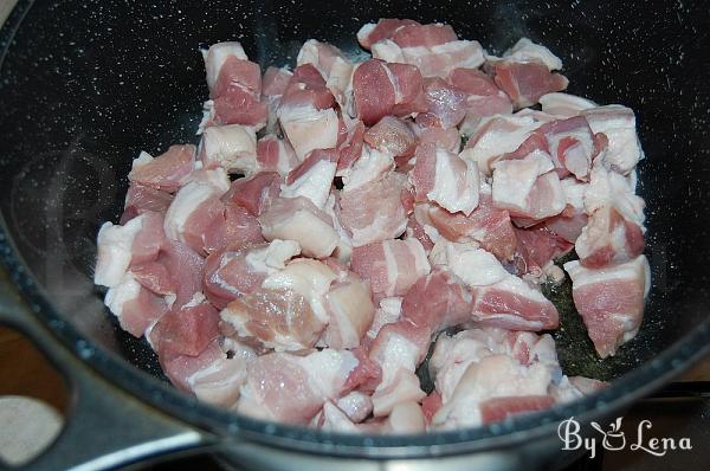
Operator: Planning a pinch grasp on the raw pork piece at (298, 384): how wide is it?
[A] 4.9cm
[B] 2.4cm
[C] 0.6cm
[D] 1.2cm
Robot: [B] 2.4cm
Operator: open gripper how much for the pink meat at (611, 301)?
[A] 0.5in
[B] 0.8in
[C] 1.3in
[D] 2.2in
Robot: [C] 1.3in
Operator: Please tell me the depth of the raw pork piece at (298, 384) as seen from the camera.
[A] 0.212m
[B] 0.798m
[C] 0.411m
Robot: [C] 0.411m
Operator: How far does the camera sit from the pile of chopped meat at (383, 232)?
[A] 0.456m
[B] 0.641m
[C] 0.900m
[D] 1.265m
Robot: [A] 0.456m
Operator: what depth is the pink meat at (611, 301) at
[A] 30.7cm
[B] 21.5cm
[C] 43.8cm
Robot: [C] 43.8cm
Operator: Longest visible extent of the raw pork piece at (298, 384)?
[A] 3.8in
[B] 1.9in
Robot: [B] 1.9in
